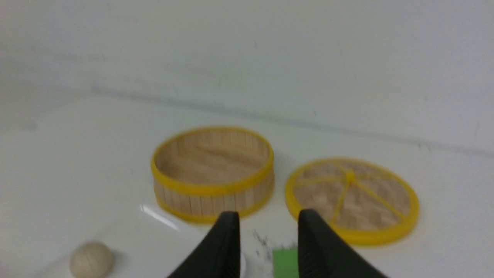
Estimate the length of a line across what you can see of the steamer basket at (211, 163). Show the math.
Physical size ≈ 20.1 cm
Edges: (154, 181), (273, 166)
Apparent size = √((273 − 154)² + (181 − 166)²) = 120 px
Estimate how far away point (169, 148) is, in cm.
67.1
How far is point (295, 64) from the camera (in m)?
0.81
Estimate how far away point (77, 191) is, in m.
0.65
